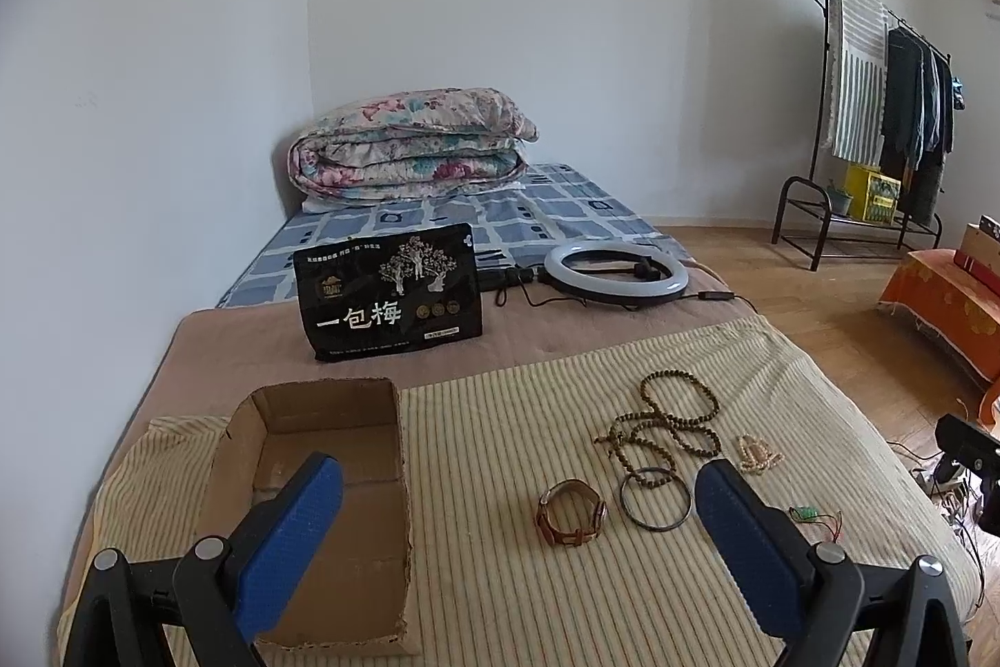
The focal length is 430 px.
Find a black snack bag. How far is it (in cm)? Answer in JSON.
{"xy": [395, 293], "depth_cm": 52.8}
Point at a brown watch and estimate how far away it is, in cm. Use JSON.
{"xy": [575, 487], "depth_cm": 35.8}
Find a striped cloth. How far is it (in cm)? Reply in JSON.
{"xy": [610, 658], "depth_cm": 23.5}
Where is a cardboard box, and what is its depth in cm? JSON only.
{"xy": [353, 602], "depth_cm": 26.5}
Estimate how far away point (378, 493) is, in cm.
35.4
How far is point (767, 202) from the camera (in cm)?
196.9
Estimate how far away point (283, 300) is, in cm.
70.1
